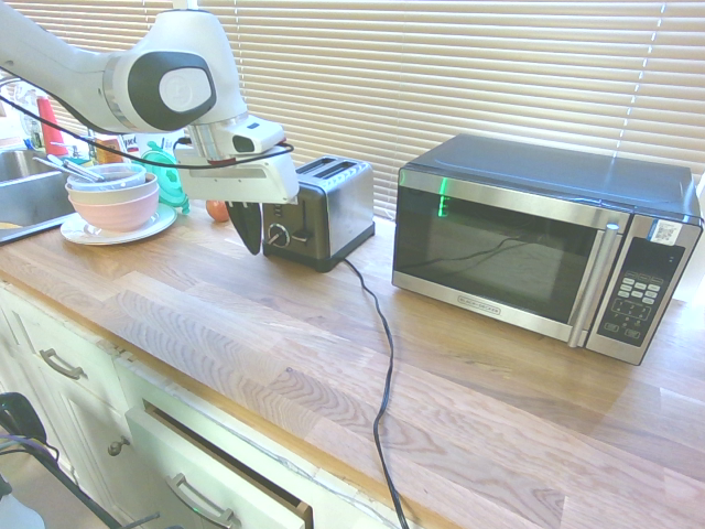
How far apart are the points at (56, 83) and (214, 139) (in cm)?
18.0
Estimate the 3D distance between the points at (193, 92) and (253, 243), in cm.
25.4
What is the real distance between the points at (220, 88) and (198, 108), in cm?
6.1
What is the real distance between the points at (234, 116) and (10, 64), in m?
0.24
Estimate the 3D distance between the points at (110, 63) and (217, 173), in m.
0.20
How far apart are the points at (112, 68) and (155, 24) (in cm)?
7.9
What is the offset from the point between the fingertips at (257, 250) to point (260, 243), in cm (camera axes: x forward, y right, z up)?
-0.9, 0.7, 1.2
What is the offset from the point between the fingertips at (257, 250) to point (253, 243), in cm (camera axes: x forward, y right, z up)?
-2.3, 0.0, 1.2
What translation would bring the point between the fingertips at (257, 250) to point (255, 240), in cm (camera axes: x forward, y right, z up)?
-2.6, 0.2, 1.5
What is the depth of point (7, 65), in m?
0.46
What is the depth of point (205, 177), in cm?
65.8
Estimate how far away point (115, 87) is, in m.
0.48
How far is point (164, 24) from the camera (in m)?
0.51
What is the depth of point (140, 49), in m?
0.48
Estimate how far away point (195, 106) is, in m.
0.52
